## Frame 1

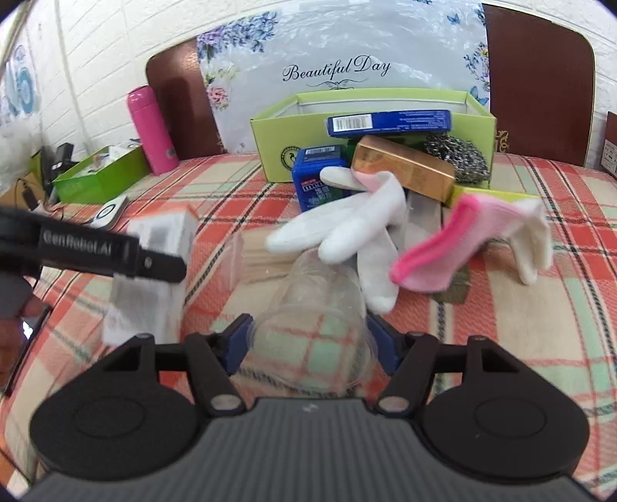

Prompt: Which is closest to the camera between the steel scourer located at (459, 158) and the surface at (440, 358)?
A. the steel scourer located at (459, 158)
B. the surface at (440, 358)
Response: B.

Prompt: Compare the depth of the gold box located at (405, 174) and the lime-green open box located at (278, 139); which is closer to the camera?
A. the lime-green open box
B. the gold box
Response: B.

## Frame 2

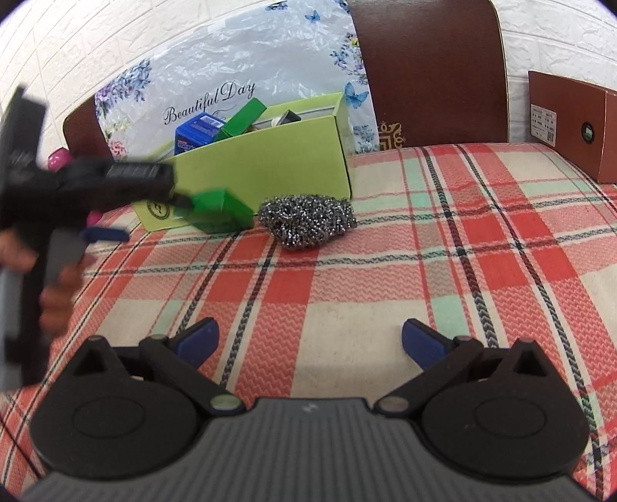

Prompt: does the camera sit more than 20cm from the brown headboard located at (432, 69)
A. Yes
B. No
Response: A.

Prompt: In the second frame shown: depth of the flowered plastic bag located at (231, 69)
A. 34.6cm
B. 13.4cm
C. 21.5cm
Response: A.

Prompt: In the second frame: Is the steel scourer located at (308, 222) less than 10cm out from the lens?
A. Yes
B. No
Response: B.

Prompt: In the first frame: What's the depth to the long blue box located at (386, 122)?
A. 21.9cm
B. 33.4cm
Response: A.

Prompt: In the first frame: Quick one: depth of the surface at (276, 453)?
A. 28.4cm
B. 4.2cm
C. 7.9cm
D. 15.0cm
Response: B.

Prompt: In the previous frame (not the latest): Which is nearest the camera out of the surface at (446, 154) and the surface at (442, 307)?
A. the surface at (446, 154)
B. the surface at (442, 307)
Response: B.

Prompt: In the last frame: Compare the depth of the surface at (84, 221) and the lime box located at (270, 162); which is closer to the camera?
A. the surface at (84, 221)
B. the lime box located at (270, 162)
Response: A.

